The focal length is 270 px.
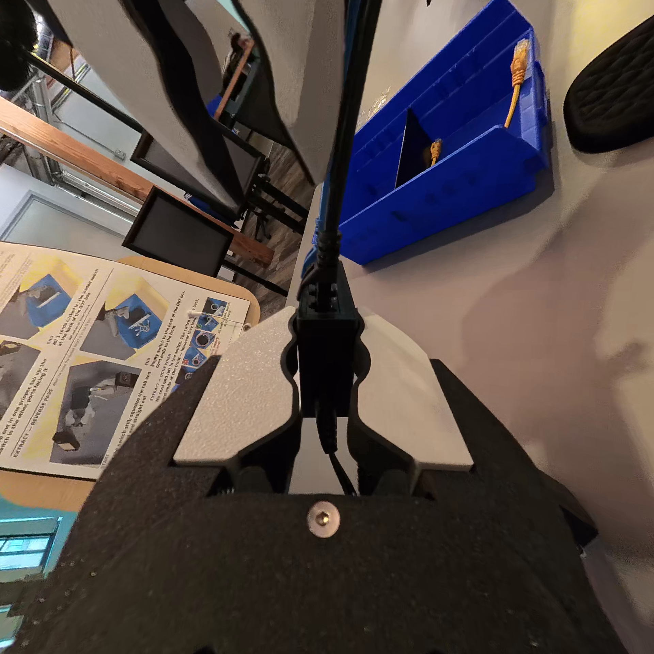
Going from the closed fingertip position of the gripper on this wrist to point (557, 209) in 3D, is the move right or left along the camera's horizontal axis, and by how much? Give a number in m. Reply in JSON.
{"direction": "right", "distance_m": 0.227}

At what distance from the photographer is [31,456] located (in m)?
0.321

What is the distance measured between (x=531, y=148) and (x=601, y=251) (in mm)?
110

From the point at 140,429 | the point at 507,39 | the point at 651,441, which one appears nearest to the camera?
the point at 140,429

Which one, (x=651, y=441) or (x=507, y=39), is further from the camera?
(x=507, y=39)

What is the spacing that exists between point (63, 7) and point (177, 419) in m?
0.109

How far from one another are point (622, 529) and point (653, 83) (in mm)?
345

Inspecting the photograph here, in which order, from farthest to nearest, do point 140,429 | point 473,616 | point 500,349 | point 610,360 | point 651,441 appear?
point 500,349, point 610,360, point 651,441, point 140,429, point 473,616

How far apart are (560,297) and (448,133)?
335mm

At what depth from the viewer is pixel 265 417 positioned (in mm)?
73

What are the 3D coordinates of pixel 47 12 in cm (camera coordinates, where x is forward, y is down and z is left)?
(7.2, -8.2, 7.3)

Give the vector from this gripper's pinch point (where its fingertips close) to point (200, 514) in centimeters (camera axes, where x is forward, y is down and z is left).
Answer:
(-9.5, 4.2, 2.2)

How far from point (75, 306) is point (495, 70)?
0.644m

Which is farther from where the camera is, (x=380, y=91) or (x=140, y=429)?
(x=380, y=91)

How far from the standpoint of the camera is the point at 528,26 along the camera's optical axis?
31.3 centimetres

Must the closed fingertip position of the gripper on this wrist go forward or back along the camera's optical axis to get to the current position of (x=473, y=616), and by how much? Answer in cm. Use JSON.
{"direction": "back", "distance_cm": 10.5}

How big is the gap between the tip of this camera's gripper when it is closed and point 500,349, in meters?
0.207

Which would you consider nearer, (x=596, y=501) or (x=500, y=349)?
(x=596, y=501)

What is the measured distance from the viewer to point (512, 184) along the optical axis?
0.946 feet

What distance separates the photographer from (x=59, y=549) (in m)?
4.830

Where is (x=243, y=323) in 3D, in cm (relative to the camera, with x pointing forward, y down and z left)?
(44.0, -0.5, 13.4)

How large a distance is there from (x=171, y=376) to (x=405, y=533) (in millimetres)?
418

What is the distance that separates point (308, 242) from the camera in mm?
742

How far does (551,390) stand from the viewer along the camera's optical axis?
221 millimetres

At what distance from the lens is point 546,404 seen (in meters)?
0.221

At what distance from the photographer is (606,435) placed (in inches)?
7.44

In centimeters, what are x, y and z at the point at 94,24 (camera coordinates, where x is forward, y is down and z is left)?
(7.1, -7.8, 6.0)
